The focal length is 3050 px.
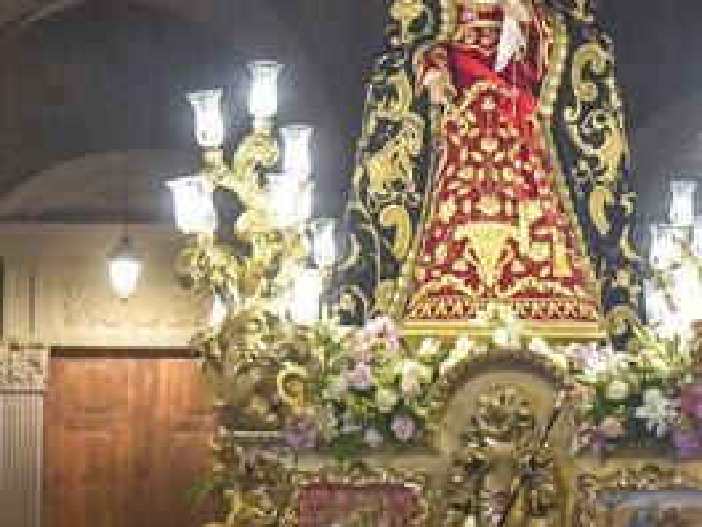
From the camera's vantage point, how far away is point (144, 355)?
23286 mm

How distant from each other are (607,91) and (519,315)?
46.9 inches

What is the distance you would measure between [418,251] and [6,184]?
10303mm

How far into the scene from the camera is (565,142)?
1346cm

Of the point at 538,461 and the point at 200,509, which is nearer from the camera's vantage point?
the point at 538,461

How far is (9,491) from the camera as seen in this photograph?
74.7 ft

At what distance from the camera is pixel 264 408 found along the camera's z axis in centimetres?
1228

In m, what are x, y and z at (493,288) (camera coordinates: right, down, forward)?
(0.61, 0.11, 13.08)

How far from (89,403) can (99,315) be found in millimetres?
674

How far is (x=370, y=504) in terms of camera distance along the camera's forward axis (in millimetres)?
12204

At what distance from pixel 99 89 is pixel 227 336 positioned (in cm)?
1074

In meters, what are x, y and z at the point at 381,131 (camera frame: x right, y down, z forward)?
(0.14, -0.59, 13.56)

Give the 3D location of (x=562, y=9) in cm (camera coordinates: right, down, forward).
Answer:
(95, -114, 1366)

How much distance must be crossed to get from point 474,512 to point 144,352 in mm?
11371

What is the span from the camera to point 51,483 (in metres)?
23.1

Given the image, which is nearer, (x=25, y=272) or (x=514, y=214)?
(x=514, y=214)

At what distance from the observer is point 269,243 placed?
12.5 metres

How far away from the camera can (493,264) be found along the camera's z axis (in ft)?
43.1

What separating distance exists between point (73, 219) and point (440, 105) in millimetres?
9947

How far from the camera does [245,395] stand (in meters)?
12.3

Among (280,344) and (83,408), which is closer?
(280,344)
